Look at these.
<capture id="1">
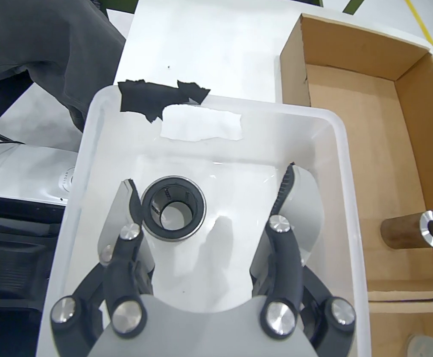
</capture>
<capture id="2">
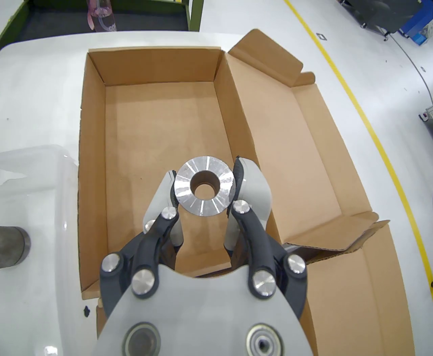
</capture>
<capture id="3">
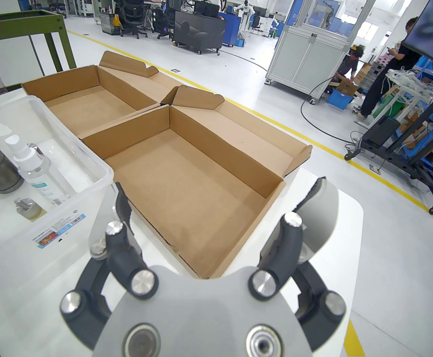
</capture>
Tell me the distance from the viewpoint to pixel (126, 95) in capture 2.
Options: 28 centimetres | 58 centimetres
28 centimetres
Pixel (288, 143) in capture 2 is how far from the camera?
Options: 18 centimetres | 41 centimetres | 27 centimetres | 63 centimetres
27 centimetres
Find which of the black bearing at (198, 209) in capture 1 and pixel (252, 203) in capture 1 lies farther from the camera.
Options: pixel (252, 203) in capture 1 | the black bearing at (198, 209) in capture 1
pixel (252, 203) in capture 1
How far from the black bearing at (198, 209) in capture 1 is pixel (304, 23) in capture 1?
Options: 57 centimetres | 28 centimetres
28 centimetres
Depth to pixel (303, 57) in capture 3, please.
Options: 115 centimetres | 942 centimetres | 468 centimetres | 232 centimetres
232 centimetres
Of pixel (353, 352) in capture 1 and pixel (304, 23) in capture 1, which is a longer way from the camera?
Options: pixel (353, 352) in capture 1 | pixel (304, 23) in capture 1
pixel (304, 23) in capture 1
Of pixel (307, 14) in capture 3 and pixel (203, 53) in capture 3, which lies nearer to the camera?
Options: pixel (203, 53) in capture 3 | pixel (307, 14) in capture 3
pixel (307, 14) in capture 3
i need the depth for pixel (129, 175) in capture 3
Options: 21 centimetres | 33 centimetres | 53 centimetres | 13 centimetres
33 centimetres
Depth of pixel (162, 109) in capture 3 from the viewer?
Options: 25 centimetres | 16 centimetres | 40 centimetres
40 centimetres
